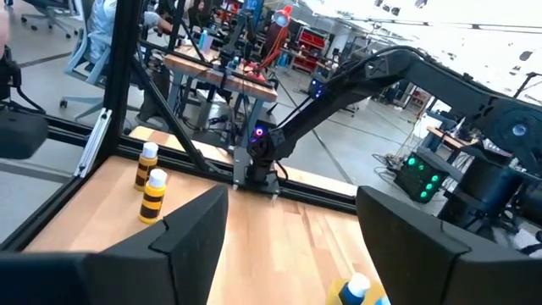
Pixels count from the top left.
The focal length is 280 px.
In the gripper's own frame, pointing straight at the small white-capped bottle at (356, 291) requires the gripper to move down.
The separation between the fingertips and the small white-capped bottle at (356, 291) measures 37.5 centimetres.
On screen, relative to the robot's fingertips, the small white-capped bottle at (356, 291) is lower.
